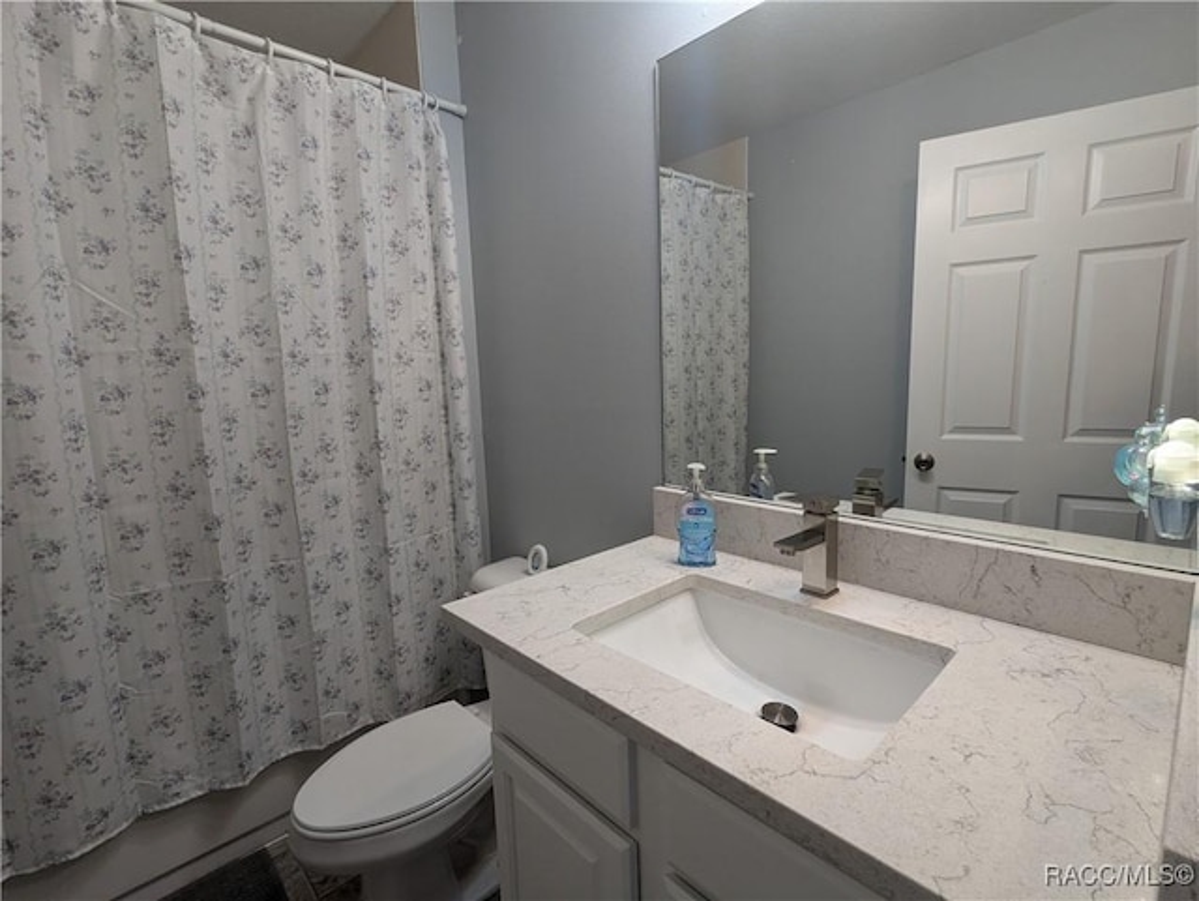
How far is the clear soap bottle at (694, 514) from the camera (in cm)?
111.8
